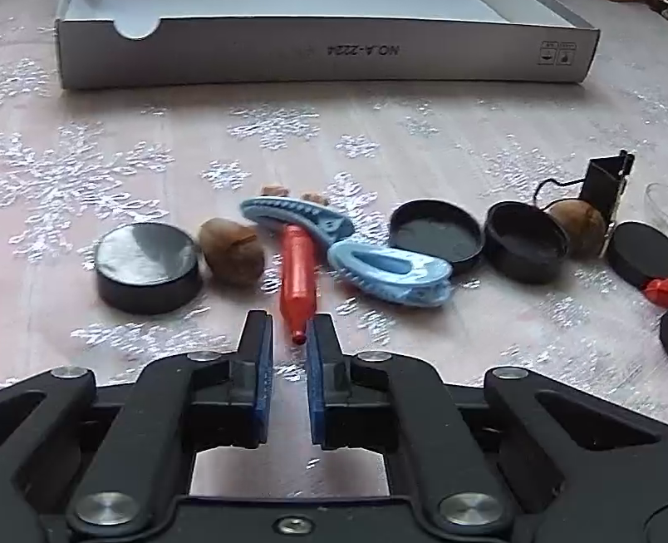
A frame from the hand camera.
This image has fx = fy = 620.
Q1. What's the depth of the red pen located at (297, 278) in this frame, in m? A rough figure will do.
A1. Looks like 0.18 metres.

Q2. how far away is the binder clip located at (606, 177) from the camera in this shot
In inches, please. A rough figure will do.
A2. About 9 inches.

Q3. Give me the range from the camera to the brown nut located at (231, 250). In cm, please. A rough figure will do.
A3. Depth: 18 centimetres.

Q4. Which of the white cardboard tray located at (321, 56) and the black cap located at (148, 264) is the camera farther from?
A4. The more distant is the white cardboard tray.

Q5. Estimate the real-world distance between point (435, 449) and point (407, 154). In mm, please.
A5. About 194 millimetres.

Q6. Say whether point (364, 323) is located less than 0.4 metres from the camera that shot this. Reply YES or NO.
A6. YES

